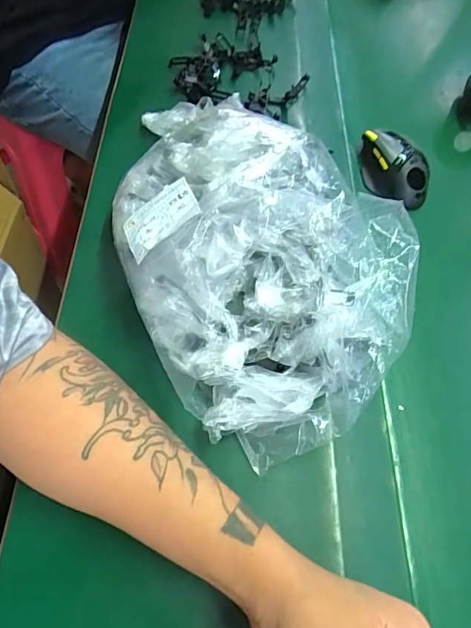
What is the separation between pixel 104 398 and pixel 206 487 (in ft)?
0.305

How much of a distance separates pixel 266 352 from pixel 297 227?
119 mm

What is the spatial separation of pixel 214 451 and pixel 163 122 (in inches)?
14.66

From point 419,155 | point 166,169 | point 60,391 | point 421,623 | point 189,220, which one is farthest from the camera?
point 419,155

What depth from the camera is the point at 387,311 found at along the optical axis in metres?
0.361

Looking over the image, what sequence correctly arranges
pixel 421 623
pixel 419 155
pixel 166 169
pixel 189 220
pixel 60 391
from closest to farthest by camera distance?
pixel 421 623, pixel 60 391, pixel 189 220, pixel 166 169, pixel 419 155

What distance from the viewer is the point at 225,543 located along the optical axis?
266mm

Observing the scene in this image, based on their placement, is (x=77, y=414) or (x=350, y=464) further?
(x=350, y=464)

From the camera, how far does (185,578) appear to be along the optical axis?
0.307 m

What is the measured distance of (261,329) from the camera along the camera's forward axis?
36.4 cm

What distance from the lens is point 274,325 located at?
366 millimetres

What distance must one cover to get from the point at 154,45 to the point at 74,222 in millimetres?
566

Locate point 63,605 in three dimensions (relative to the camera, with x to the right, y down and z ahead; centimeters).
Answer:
(-12.0, 20.4, 29.9)

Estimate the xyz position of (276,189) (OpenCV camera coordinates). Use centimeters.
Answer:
(3.6, -10.8, 37.1)

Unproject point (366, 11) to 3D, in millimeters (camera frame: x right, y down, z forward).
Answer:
(214, -494, 702)

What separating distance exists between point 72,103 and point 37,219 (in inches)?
17.65

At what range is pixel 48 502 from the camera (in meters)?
0.308

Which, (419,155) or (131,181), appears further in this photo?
(419,155)

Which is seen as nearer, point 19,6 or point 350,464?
point 350,464

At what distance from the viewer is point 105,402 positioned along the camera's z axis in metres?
0.298

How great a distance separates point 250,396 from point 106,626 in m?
0.188

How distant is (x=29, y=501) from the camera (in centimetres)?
30.7

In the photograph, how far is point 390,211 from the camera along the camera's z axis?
0.356m
